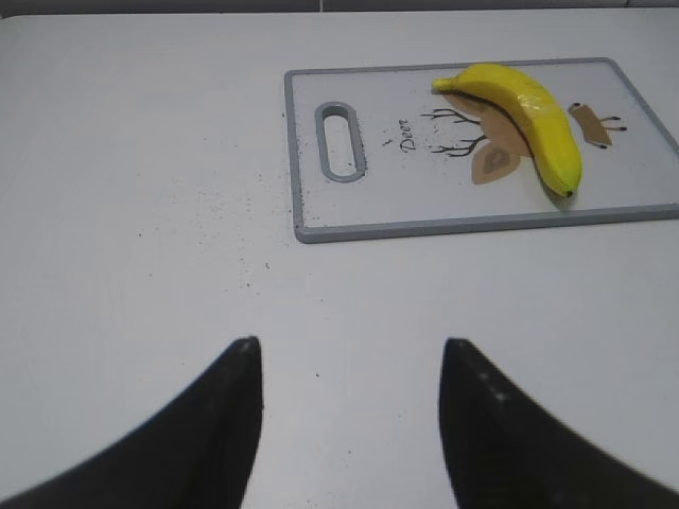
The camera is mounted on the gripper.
Which lies at the greater depth: the banana at <525, 106> or the spot at <306, 490>?
Answer: The banana at <525, 106>
Which has the larger distance to the camera, the table at <212, 207> or the spot at <168, 400>?
Answer: The table at <212, 207>
Depth estimate for the board at <318, 228>, please. Answer in cm.
Answer: 42.2 cm
How far does the camera sit from the spot at <87, 89>, in cm?
Answer: 54.6 cm
Which is further off, the spot at <176, 460> or the spot at <39, 427>?
Answer: The spot at <39, 427>
